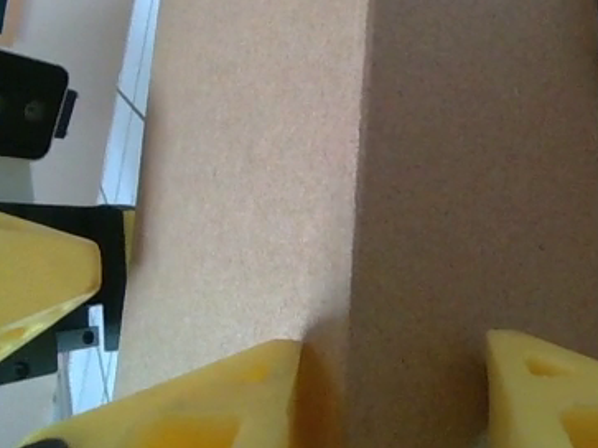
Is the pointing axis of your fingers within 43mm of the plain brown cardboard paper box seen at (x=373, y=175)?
Yes
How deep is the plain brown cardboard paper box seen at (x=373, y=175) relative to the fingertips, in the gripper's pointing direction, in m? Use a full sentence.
To be level with the plain brown cardboard paper box seen at (x=373, y=175), the gripper must still advance 0.009m.
